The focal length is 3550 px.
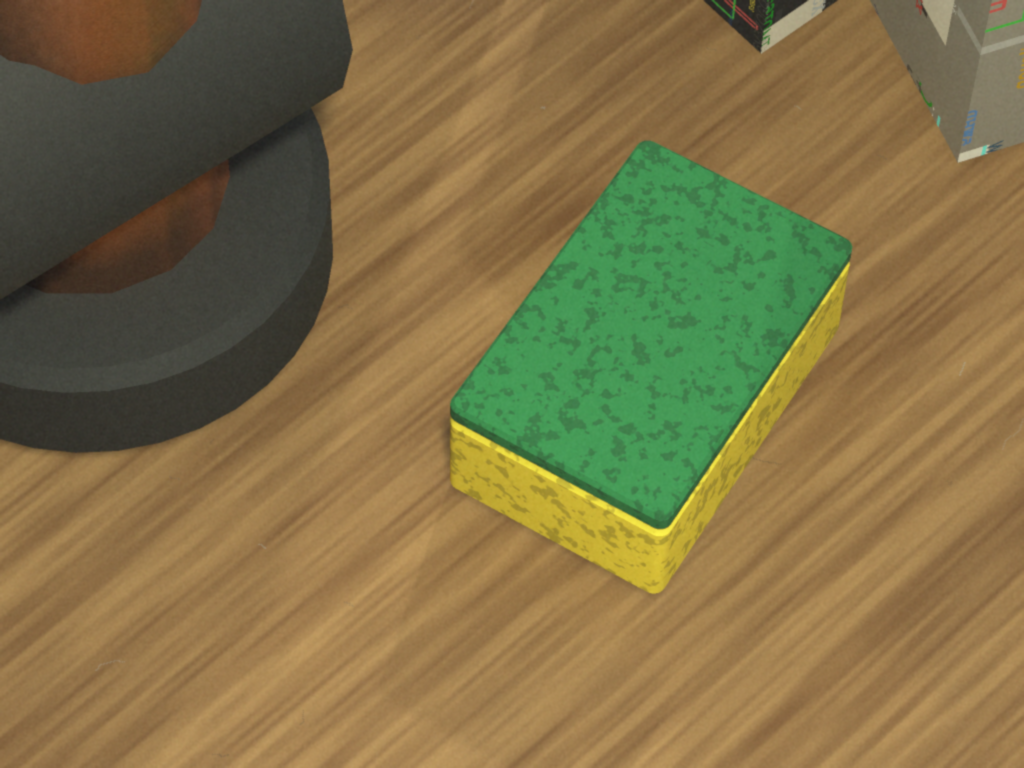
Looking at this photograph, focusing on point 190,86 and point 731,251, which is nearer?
point 190,86

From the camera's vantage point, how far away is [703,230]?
2.720 feet

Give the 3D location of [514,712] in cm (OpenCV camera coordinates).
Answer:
(0.1, 7.4, 80.4)

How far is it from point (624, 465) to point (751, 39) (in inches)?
6.06

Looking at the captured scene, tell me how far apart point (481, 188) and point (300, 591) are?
0.12m

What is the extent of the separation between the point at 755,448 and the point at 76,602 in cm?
16.3

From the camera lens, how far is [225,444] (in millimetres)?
840

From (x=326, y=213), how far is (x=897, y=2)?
0.16m

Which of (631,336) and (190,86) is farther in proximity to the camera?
(631,336)

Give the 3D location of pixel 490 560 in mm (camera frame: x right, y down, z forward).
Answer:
(-5, 41, 824)

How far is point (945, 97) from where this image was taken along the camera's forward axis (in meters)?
0.88

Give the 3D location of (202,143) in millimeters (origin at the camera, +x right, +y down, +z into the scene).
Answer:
(-67, -52, 773)

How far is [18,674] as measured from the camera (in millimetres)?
807

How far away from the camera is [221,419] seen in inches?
33.20

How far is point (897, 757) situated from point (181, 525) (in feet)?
0.57

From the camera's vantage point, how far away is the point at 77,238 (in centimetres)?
77.2

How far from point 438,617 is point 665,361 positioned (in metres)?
0.08

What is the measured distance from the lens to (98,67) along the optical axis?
0.74 m

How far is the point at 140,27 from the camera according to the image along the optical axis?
73.7 cm

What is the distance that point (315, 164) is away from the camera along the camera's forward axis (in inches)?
33.10

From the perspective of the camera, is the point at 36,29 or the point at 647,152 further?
the point at 647,152
